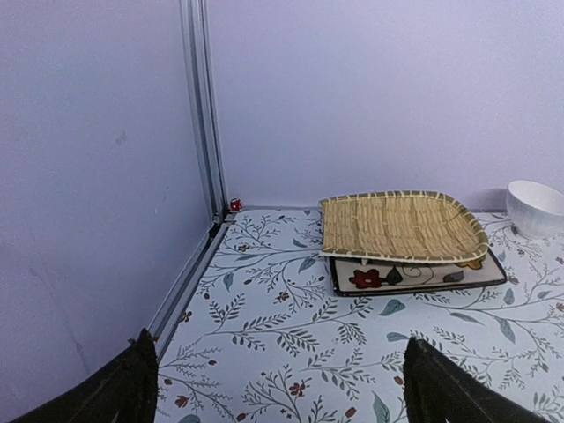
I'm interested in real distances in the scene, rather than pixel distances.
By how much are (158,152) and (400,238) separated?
0.33 m

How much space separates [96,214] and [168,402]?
184mm

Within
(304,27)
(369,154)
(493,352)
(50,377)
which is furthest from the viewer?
(369,154)

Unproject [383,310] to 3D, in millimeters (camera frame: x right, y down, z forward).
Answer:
(107, 106, 285)

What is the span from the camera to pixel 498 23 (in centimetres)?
32.1

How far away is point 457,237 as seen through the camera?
339 millimetres

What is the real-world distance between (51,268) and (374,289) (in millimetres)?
305

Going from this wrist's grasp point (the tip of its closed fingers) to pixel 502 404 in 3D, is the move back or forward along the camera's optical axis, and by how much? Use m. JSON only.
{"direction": "back", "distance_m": 0.046}

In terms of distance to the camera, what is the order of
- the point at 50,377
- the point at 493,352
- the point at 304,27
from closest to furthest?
the point at 50,377, the point at 493,352, the point at 304,27

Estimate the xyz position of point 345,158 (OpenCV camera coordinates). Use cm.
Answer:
(10.7, -8.0, 47.4)

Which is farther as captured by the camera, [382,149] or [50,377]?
[382,149]

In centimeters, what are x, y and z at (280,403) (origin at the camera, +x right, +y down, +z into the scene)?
(0.1, 15.6, 20.5)

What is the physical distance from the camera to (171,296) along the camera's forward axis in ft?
1.16

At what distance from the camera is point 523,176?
42.3cm

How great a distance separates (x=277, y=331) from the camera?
0.27 meters

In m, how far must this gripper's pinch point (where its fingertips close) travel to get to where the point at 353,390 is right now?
0.16

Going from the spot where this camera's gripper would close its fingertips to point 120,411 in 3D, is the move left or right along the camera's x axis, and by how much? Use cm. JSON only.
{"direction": "left", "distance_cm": 5.1}

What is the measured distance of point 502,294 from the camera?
273mm

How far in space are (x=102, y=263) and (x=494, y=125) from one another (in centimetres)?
58.3

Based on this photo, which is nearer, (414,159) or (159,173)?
(159,173)

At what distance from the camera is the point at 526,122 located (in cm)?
38.1

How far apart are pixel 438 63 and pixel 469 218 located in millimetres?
235

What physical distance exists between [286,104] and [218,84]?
115 millimetres

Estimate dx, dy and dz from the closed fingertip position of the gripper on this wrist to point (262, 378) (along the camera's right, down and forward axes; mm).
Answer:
(-15, 94, 134)

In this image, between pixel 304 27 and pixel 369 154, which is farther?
pixel 369 154

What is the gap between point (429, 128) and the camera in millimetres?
425

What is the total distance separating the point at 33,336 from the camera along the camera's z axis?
0.17 meters
